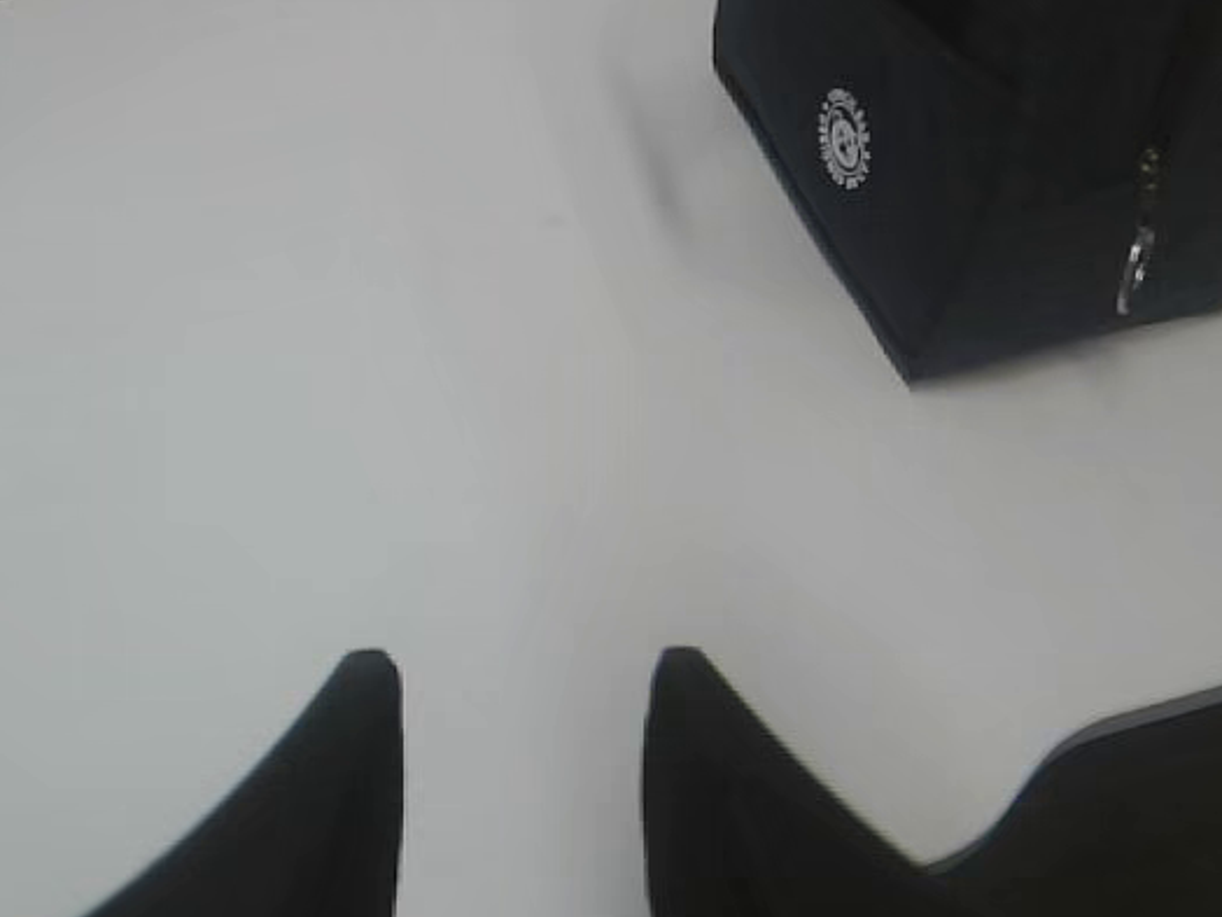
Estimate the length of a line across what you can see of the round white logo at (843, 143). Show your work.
Actual size ~ 3.6 cm
Edges: (839, 89), (847, 189)
Apparent size = sqrt((847 - 839)**2 + (189 - 89)**2) = 100 px
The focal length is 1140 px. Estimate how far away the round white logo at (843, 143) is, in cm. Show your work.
Distance = focal length * actual size / apparent size = 1140 * 3.6 / 100 = 41.0 cm
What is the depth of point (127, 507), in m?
0.45
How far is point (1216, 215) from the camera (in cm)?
37.5
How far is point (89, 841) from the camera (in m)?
0.38
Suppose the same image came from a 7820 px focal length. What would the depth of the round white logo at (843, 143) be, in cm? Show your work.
Distance = focal length * actual size / apparent size = 7820 * 3.6 / 100 = 281.5 cm
